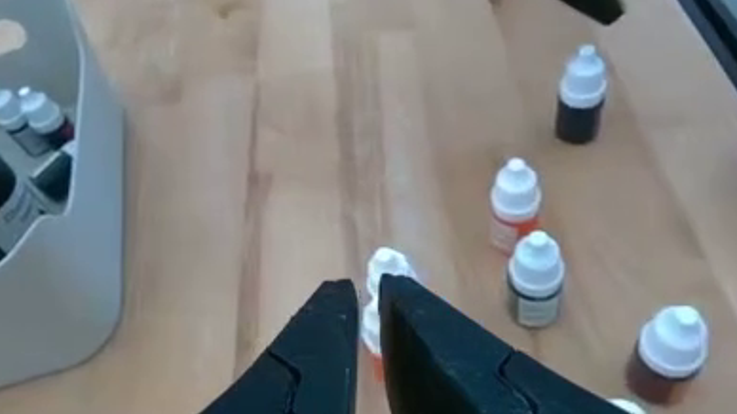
breadth of the small bottle near <536, 263>: 0.018 m
the small bottle near <536, 263> camera distance: 0.207 m
the white cap near <671, 348> distance from viewpoint: 0.182 m
